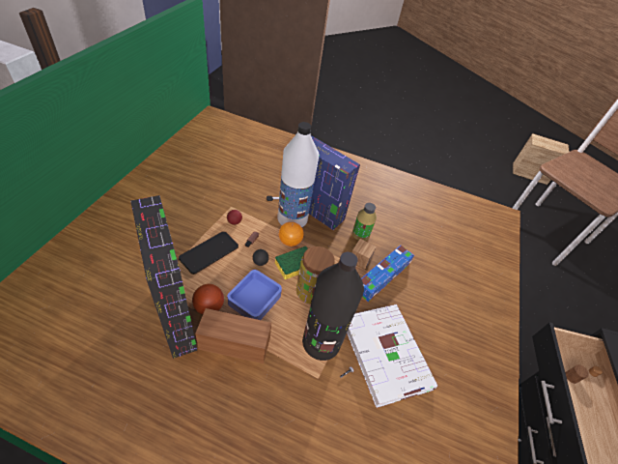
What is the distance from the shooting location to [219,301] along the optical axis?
0.853m

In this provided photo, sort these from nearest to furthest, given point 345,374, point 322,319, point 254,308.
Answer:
1. point 322,319
2. point 345,374
3. point 254,308

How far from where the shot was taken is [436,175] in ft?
9.092

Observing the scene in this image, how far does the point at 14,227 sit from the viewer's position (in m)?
0.859

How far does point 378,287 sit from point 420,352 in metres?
0.176

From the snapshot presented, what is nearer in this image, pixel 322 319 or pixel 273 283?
pixel 322 319

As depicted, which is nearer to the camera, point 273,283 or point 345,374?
point 345,374

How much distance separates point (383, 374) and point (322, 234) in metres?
0.422

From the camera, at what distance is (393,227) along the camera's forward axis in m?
1.145

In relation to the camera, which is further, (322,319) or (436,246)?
(436,246)

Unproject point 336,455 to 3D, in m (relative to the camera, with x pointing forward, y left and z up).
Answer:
(0.726, -0.052, -0.422)

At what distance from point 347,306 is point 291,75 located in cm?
217.2

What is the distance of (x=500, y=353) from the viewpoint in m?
0.912

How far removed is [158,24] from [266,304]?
2.686 feet

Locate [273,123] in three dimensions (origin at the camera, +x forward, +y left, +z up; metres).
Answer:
(2.817, 0.258, 0.796)

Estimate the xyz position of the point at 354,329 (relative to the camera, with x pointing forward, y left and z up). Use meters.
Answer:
(0.878, -0.105, -0.222)

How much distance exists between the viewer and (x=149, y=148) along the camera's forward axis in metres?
1.207

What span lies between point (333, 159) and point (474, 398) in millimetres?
641

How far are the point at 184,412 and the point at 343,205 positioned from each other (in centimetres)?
62.3

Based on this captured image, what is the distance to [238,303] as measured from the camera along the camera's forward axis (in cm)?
91.0

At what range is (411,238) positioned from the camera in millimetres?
1125

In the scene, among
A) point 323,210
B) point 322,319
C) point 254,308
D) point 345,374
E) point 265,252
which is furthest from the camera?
point 323,210

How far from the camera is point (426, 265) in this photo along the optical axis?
1.064 meters
